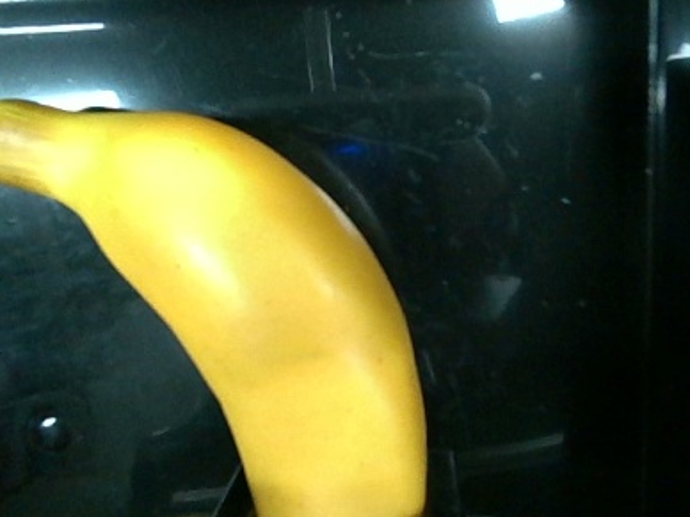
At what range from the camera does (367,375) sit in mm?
119

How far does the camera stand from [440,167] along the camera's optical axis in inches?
6.38

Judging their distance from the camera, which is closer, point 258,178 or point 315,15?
point 258,178

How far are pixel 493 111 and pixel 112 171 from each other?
3.40 inches

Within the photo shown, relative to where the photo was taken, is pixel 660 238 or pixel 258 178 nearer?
pixel 258 178

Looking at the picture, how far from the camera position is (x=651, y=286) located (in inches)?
6.62

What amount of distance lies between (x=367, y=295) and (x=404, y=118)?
0.184 feet

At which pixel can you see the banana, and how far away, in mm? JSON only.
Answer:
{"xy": [299, 354], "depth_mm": 118}

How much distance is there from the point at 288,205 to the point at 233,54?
5.5 cm

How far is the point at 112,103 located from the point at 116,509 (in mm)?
102

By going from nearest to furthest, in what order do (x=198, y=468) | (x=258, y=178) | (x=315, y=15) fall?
(x=258, y=178)
(x=315, y=15)
(x=198, y=468)

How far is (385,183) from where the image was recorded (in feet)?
0.535

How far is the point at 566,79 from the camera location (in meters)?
0.158

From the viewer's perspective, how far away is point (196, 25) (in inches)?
6.16

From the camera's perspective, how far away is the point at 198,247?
0.116 meters

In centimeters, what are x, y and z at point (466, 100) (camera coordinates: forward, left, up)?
(15.9, -2.9, 3.7)

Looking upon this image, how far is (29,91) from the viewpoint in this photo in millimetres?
160

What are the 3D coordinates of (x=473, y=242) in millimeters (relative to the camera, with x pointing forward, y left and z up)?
(166, -31, 4)
